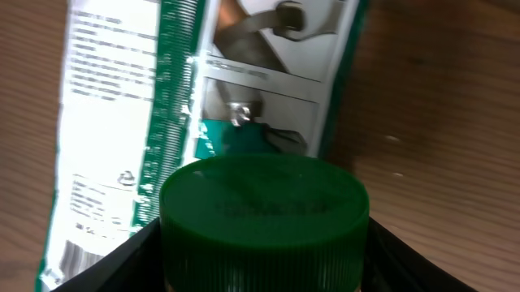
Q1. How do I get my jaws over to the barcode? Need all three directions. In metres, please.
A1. left by 0.097 meters; down by 0.044 meters; forward by 0.030 meters

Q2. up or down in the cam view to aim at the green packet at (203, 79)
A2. up

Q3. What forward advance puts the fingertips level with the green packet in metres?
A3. 0.046 meters

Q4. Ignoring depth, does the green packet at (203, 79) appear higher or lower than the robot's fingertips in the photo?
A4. higher

